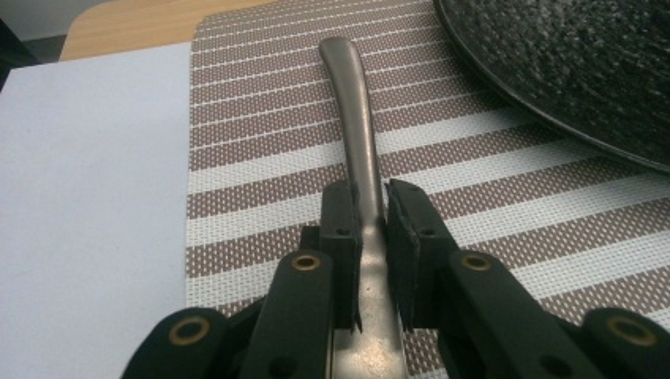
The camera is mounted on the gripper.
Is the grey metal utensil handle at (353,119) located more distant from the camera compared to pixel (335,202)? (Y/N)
Y
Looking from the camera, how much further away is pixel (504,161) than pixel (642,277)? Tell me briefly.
2.5 cm farther.
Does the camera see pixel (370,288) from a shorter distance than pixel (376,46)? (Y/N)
Y
